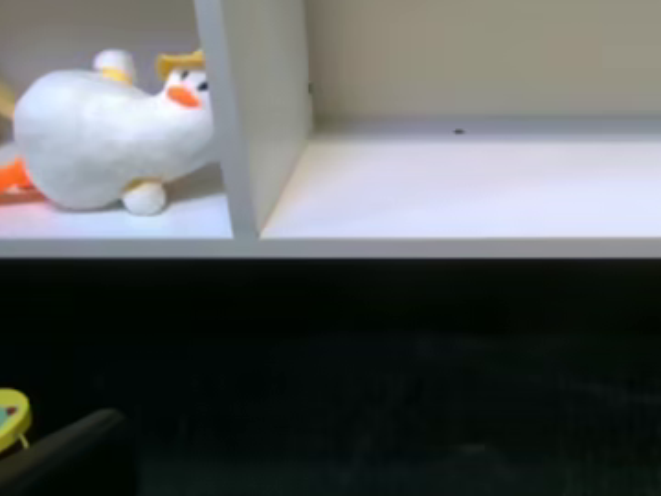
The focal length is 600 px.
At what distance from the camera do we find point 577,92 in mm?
443

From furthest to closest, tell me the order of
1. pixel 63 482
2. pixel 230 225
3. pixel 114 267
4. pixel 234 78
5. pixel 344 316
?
pixel 114 267 > pixel 344 316 > pixel 230 225 > pixel 234 78 > pixel 63 482

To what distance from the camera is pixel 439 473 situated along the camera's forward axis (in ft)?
0.93

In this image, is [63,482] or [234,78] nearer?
[63,482]

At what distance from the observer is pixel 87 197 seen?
0.36 metres

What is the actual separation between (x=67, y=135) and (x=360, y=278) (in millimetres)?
199

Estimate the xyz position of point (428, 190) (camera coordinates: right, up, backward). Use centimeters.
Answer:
(6.0, 3.5, -35.7)

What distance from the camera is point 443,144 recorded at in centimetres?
42.3

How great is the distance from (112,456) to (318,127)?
39.2 centimetres

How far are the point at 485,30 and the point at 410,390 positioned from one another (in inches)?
10.56

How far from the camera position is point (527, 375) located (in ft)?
1.09

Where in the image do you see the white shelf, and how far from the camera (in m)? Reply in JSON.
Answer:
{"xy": [645, 190], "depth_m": 0.335}

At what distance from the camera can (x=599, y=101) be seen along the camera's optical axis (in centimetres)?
44.4

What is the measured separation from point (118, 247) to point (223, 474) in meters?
0.13

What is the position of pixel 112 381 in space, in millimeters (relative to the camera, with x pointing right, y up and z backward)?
(-123, -77, -370)

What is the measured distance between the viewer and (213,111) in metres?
0.29

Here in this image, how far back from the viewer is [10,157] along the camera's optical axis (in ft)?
1.45

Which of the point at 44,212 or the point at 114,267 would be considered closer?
the point at 44,212
